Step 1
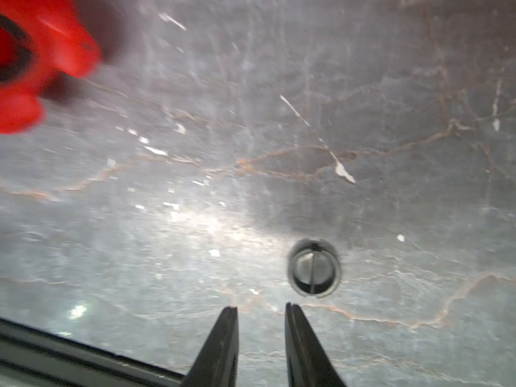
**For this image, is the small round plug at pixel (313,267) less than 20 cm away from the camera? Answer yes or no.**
yes

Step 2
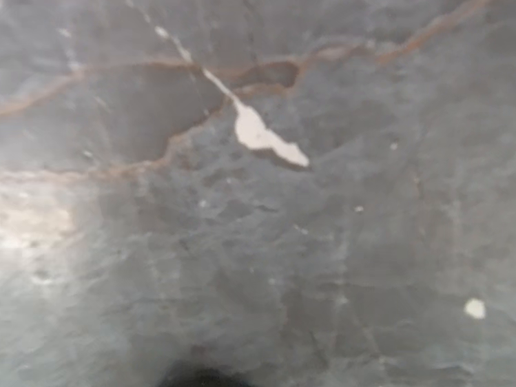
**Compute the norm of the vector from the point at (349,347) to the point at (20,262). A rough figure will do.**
approx. 7 cm

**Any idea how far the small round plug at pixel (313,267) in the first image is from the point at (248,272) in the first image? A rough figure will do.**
approx. 5 cm

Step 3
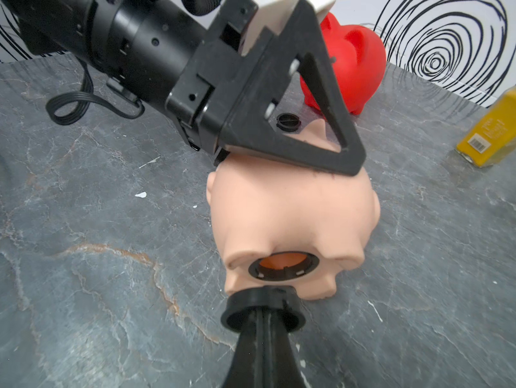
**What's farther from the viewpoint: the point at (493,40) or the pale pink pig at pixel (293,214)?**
the point at (493,40)

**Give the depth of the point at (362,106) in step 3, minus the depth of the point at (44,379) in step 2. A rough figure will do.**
24 cm

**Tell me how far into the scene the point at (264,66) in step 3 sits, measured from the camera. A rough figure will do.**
approx. 9 cm

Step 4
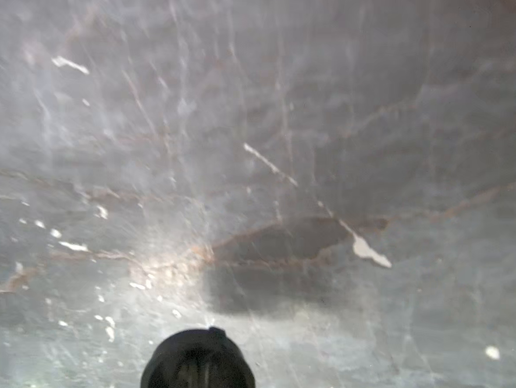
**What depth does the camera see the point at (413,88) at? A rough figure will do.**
approx. 11 cm

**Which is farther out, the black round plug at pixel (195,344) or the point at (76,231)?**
the point at (76,231)

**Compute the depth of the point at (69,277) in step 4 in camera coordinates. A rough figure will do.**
approx. 13 cm

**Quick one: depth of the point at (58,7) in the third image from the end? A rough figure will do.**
approx. 7 cm

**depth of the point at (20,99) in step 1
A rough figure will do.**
approx. 11 cm

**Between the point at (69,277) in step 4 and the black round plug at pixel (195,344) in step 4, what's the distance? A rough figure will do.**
approx. 8 cm

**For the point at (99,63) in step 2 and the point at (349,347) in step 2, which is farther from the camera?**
the point at (349,347) in step 2

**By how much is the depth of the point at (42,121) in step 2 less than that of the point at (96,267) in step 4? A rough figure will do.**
5 cm

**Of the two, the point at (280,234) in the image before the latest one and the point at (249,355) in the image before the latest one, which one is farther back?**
the point at (280,234) in the image before the latest one

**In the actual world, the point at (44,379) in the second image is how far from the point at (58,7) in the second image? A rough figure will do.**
approx. 7 cm

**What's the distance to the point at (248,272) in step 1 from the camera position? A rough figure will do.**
approx. 16 cm

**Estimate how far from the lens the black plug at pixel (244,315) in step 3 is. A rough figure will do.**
approx. 9 cm

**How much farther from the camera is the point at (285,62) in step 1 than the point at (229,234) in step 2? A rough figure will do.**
4 cm

